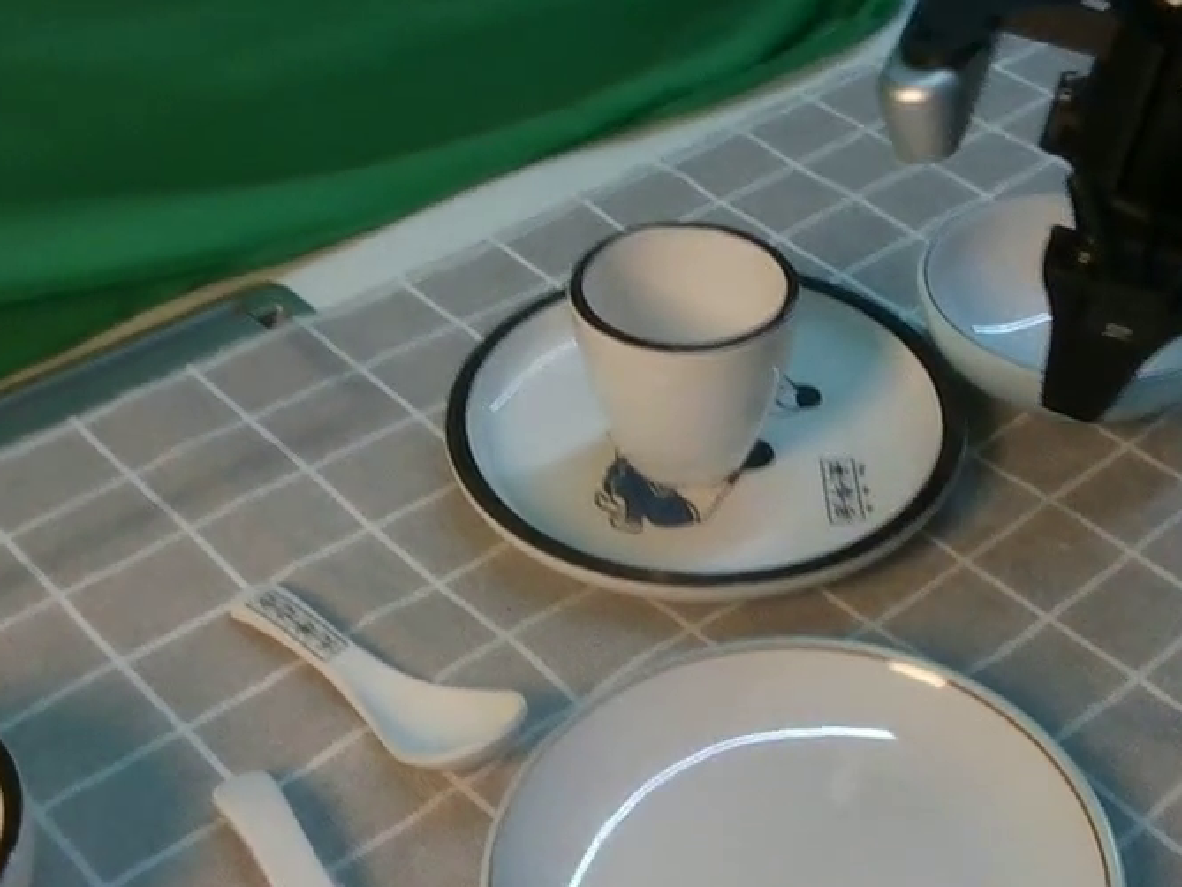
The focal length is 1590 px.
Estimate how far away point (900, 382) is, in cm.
61.1
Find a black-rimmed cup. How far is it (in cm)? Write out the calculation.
Pixel: (684, 288)
Edge pixels: (652, 482), (694, 223)
Apparent span = sqrt((694 - 652)^2 + (482 - 223)^2) = 262 px
Real span ≈ 9.1 cm
Depth = focal length * real span / apparent span = 1590 * 9.1 / 262 = 55.2 cm
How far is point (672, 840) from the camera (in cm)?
47.5
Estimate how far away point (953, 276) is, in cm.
67.5
